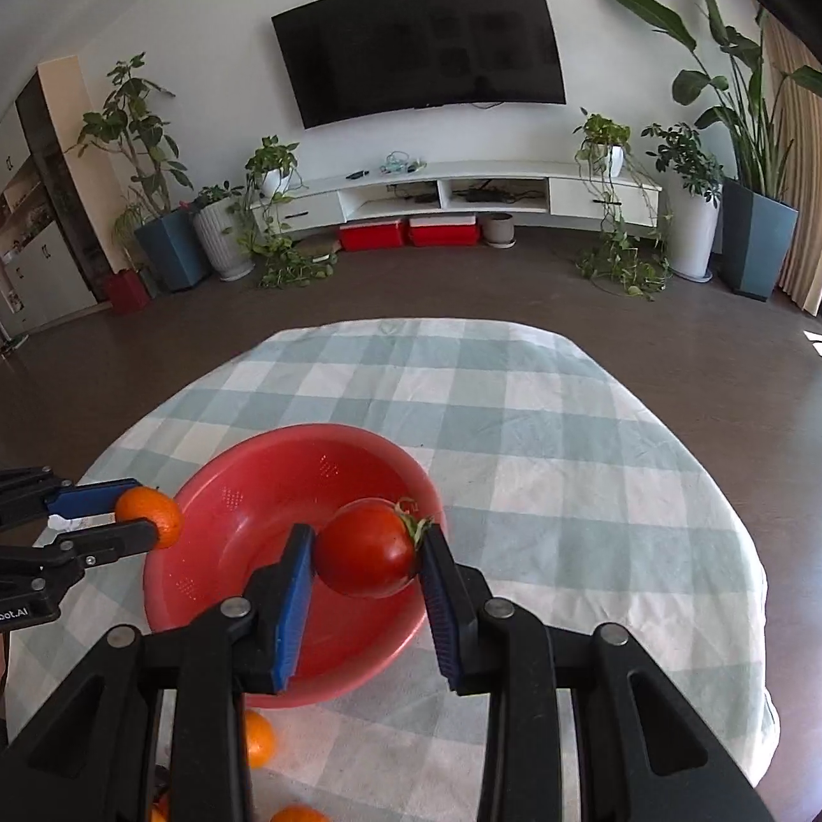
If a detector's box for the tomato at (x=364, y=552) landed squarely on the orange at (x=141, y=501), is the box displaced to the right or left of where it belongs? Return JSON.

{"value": "left"}

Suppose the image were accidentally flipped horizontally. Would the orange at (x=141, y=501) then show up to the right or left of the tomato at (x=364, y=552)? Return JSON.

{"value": "right"}

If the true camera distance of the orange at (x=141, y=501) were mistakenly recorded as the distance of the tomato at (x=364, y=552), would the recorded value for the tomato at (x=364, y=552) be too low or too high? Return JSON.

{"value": "too high"}

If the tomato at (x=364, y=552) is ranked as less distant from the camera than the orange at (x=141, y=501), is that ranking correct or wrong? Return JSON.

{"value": "correct"}

